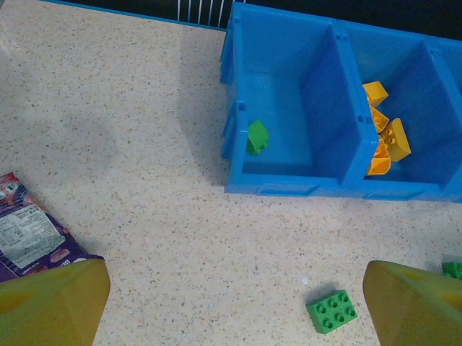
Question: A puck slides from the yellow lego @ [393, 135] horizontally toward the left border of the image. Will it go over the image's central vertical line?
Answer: yes

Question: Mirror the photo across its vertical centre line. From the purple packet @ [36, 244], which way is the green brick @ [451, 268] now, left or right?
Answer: left

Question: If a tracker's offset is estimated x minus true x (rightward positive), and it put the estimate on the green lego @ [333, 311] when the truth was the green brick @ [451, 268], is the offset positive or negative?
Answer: negative

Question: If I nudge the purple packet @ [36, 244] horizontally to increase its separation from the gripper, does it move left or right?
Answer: left

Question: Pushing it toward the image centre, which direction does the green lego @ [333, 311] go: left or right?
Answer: left

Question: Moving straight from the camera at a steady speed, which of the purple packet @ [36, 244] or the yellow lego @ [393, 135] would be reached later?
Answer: the yellow lego

